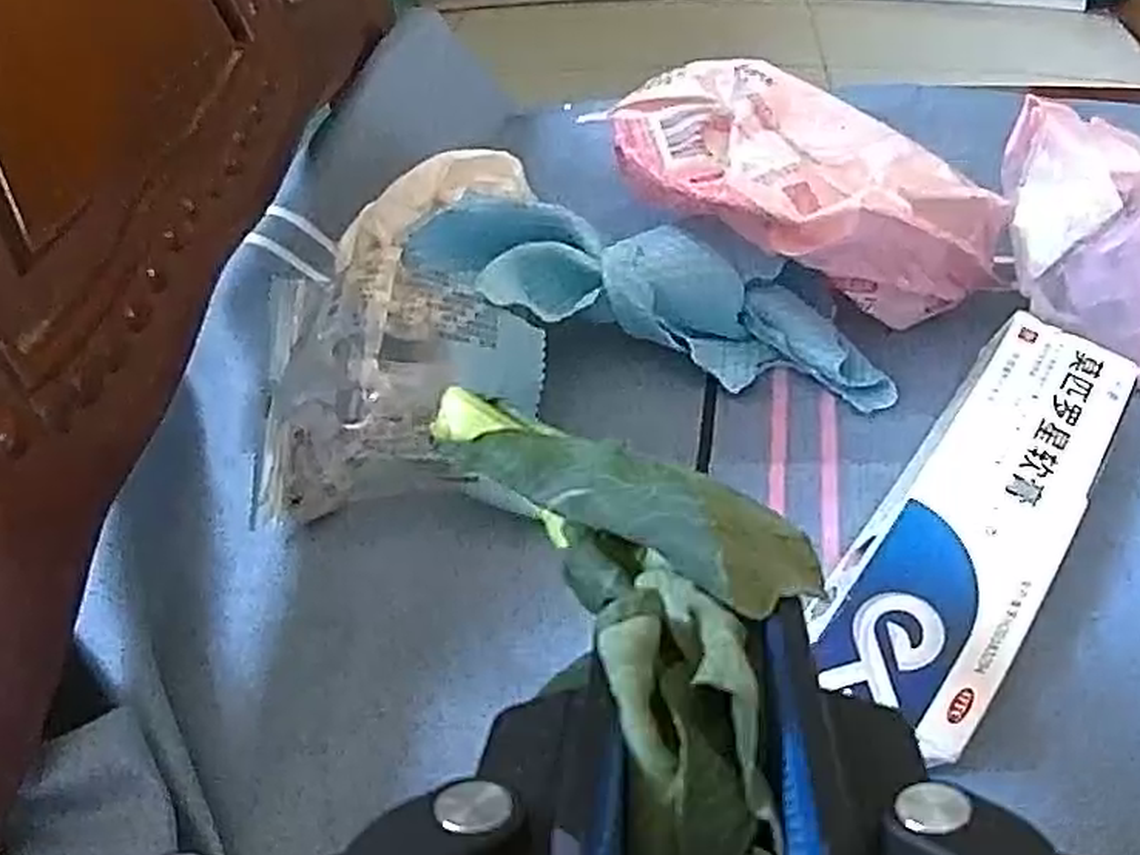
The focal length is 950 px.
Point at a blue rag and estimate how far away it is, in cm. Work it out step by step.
Location: (676, 287)
Endpoints: (445, 207), (876, 367)
Span in pixels = √((876 − 445)² + (367 − 207)²) = 460 px
True span ≈ 13.4 cm
Distance from the camera = focal length × true span ÷ span in pixels = 950 × 13.4 ÷ 460 = 27.7 cm
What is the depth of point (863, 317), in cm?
30.2
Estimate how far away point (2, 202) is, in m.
0.16
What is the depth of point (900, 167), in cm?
25.9
